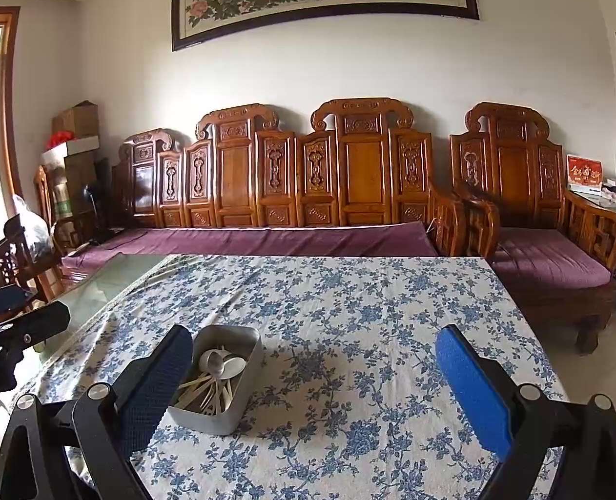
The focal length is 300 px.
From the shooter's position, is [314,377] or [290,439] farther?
[314,377]

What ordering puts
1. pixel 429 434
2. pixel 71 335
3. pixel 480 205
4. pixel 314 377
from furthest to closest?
1. pixel 480 205
2. pixel 71 335
3. pixel 314 377
4. pixel 429 434

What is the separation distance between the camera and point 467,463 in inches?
11.09

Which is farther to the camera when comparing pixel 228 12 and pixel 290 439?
pixel 228 12

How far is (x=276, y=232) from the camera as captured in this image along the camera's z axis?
4.879 feet

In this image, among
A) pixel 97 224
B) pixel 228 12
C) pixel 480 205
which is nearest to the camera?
pixel 480 205

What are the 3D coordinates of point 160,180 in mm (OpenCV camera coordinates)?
(-948, -444, 1735)

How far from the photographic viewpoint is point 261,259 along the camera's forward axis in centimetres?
94.3

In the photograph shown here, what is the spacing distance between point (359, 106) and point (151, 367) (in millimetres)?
1532

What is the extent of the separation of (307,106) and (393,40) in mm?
600

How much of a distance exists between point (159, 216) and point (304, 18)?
1481mm

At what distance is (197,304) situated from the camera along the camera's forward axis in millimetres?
721

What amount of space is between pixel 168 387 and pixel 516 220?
1.654 m

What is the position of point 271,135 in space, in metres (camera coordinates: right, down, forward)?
(-0.199, -0.609, 1.521)

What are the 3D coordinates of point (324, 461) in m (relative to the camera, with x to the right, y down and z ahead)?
(0.020, 0.281, 0.327)

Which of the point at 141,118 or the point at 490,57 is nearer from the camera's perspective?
the point at 490,57

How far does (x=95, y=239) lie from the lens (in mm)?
1591

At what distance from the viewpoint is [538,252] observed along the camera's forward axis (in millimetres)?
959

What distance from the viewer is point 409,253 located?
1133 mm

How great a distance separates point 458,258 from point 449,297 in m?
0.231

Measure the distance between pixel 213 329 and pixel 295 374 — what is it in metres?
0.182

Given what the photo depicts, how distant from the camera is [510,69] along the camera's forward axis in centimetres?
112.2

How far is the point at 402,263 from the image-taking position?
0.834m
